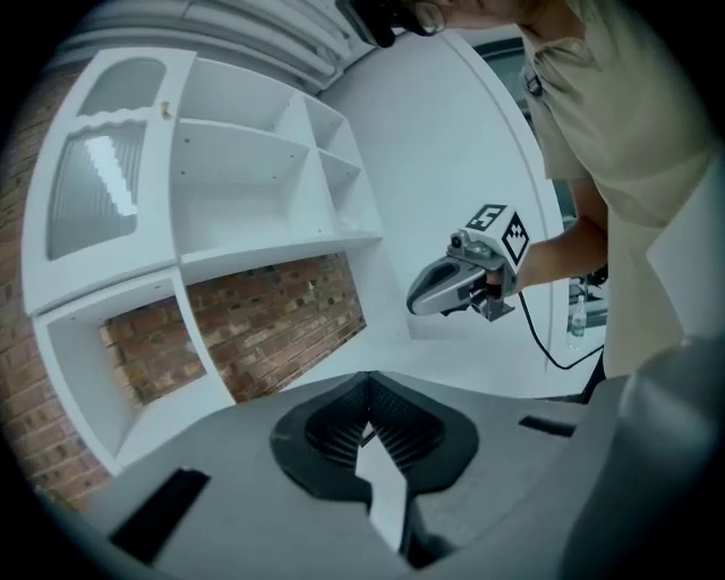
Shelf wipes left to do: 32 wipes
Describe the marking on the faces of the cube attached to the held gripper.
Black-and-white square marker patterns
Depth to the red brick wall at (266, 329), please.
59.4 cm
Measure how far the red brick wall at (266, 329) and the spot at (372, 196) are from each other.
70.1 cm
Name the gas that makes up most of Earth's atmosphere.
Nitrogen makes up most of Earth's atmosphere.
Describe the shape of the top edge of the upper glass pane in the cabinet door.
The top edge of the upper pane is curved into an arch.
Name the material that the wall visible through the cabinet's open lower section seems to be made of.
Reddish-brown brick
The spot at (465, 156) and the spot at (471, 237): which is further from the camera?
The spot at (465, 156)
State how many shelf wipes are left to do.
There are 32 shelf wipes left to do.
